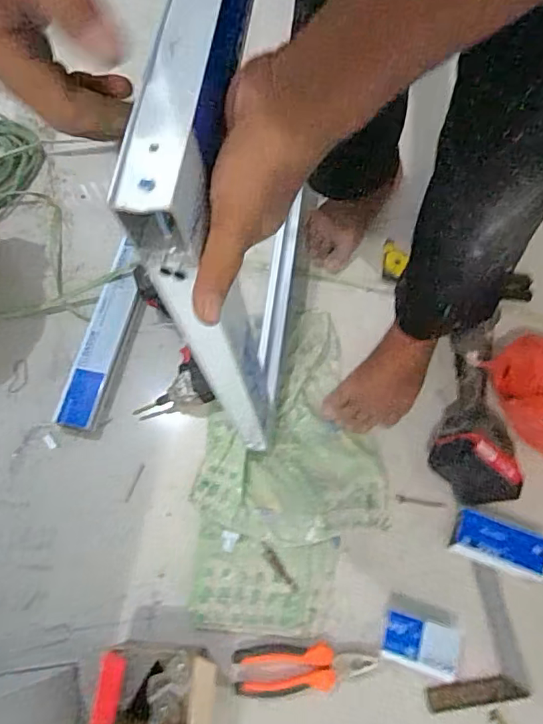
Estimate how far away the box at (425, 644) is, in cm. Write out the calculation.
Opposite edges: (383, 633), (458, 657)
True size parallel to the image plane ~ 10.3 cm
Size in the image = sqrt((458 - 383)**2 + (657 - 633)**2) = 79 px
Focal length ~ 510 px
Depth = focal length * true size / size in the image = 510 * 10.3 / 79 = 66.5 cm
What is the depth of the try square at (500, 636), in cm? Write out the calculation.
Opposite edges: (477, 563), (477, 706)
True size parallel to the image plane ~ 19.1 cm
Size in the image = 706 - 563 = 143 px
Depth = focal length * true size / size in the image = 510 * 19.1 / 143 = 68.1 cm
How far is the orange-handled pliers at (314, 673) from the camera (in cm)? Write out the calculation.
Opposite edges: (232, 666), (379, 663)
True size parallel to the image plane ~ 19.3 cm
Size in the image = sqrt((379 - 232)**2 + (666 - 663)**2) = 147 px
Depth = focal length * true size / size in the image = 510 * 19.3 / 147 = 67.0 cm
